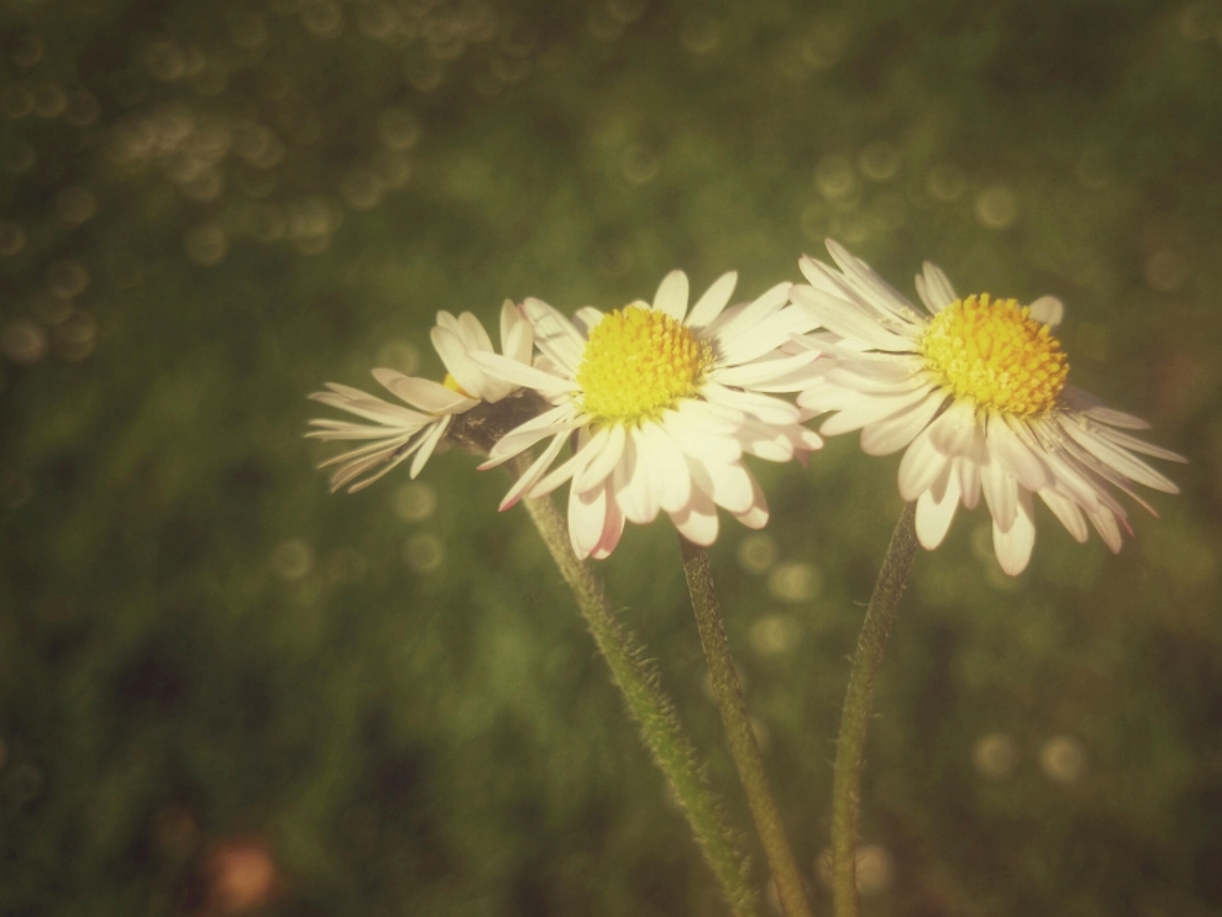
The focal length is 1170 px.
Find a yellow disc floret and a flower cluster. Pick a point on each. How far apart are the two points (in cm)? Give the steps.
Yellow disc floret: at (996, 356), depth ≈ 6.4 cm
Flower cluster: at (730, 405), depth ≈ 6.1 cm
Gap across the image ≈ 1.5 cm
Depth gap = 6.4 − 6.1 = 0.3 cm
Distance = √(gap across the image² + depth gap²) = √(1.5² + 0.3²) = 1.5 cm
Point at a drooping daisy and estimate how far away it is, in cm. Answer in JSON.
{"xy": [969, 407], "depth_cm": 6.4}
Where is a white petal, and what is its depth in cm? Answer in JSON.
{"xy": [849, 321], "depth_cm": 6.4}
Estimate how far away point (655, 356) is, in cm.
6.3
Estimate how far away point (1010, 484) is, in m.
0.059
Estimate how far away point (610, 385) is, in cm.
6.2
